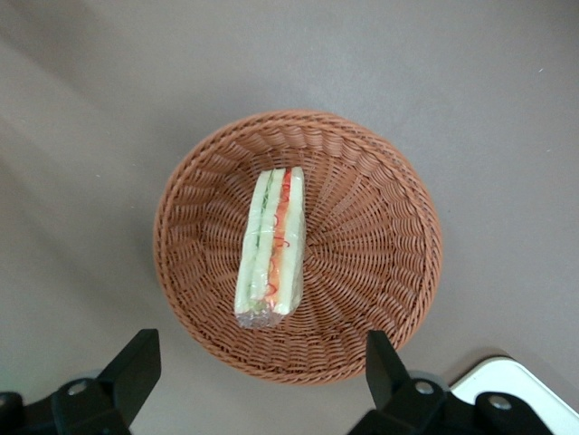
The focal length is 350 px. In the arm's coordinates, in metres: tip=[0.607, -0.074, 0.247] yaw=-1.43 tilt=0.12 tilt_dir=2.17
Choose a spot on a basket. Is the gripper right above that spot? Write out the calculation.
Basket: pixel (379, 272)
Spot straight below the gripper: (295, 244)
Offset right in the image ≈ 0.086 m
Offset up in the image ≈ -0.053 m
Image right, in the arm's axes = (cos(yaw), sin(yaw)) = (cos(-1.43), sin(-1.43)) = (0.140, -0.990)
Image up, in the arm's axes = (-sin(yaw), cos(yaw)) = (0.990, 0.140)
Move = offset right × image right + offset up × image up = 0.086 × (0.140, -0.990) + (-0.053) × (0.990, 0.140) = (-0.040, -0.093) m
Target = tip + move = (0.607, -0.074) + (-0.040, -0.093) = (0.567, -0.167) m
Distance to move = √((-0.040)² + (-0.093)²) = 0.101 m
Lined up (within 0.02 m)? 0.101 ≥ 0.02, so no
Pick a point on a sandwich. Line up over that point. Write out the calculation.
Sandwich: pixel (271, 246)
Spot straight below the gripper: (295, 244)
Offset right in the image ≈ -0.020 m
Offset up in the image ≈ -0.001 m
Image right, in the arm's axes = (cos(yaw), sin(yaw)) = (cos(-1.43), sin(-1.43)) = (0.140, -0.990)
Image up, in the arm's axes = (-sin(yaw), cos(yaw)) = (0.990, 0.140)
Move = offset right × image right + offset up × image up = -0.020 × (0.140, -0.990) + (-0.001) × (0.990, 0.140) = (-0.004, 0.020) m
Target = tip + move = (0.607, -0.074) + (-0.004, 0.020) = (0.603, -0.054) m
Distance to move = √((-0.004)² + 0.020²) = 0.02040 m
Already lined up (within 0.02 m)? 0.02040 ≥ 0.02, so no
